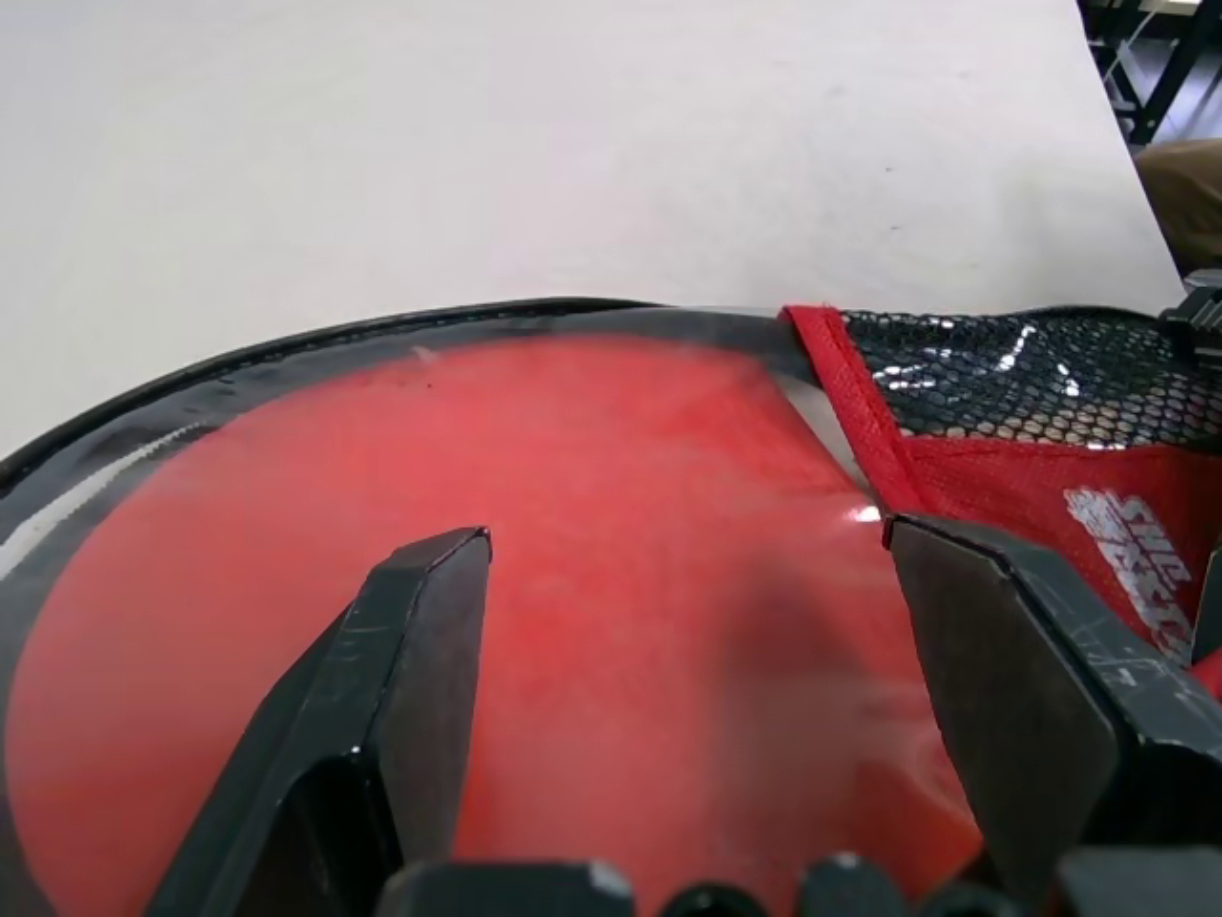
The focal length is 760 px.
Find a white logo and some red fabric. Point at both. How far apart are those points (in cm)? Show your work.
White logo: pixel (1131, 539), depth: about 14.0 cm
Red fabric: pixel (1159, 491), depth: about 14.4 cm
Offset across the image: about 1.2 cm
Depth offset = 14.4 - 14.0 = 0.4 cm
Total distance = sqrt(offset across the image^2 + depth offset^2) = sqrt(1.2^2 + 0.4^2) = 1.3 cm
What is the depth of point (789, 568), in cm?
12.6
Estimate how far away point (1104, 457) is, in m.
0.150
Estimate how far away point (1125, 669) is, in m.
0.064
